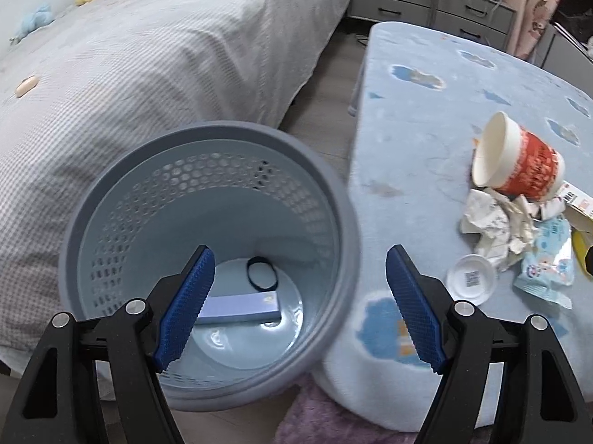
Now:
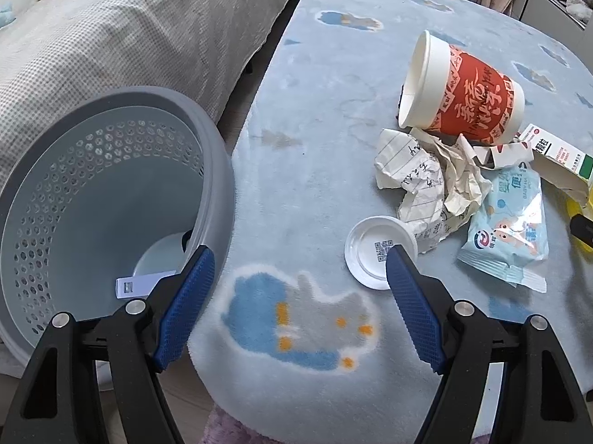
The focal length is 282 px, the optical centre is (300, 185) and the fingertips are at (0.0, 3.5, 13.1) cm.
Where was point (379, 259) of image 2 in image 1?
[468, 285]
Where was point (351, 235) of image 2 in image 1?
[452, 268]
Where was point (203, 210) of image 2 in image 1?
[336, 246]
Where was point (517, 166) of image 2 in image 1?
[556, 217]
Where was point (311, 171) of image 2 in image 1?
[413, 217]
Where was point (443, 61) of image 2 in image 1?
[515, 140]
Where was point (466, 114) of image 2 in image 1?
[526, 180]
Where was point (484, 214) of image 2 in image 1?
[532, 253]
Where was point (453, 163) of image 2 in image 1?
[515, 216]
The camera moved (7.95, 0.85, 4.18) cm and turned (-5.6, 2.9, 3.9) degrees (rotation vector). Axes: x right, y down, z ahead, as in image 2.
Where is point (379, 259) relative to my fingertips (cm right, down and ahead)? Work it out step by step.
In image 1: (468, 285)
Lens distortion: too large to triangulate
Estimated depth ≈ 15.5 cm
Right of the camera ≈ 4.6 cm
Down from the camera ≈ 4.3 cm
From the fingertips = (right, down, depth) - fingertips = (4.6, 4.3, 15.5) - (0.0, 3.5, 13.1) = (4.6, 0.8, 2.4) cm
Between the fingers? no
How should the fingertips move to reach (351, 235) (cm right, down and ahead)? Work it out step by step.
In image 1: (452, 268)
Lens distortion: too large to triangulate
Estimated depth ≈ 15.7 cm
Right of the camera = (x - centre x) · depth / focal length = (351 - 300) · 15.7 / 282 = 2.8 cm
Down from the camera = (y - centre y) · depth / focal length = (235 - 185) · 15.7 / 282 = 2.8 cm
From the fingertips = (right, down, depth) - fingertips = (2.8, 2.8, 15.7) - (0.0, 3.5, 13.1) = (2.8, -0.7, 2.6) cm
Between the fingers? no
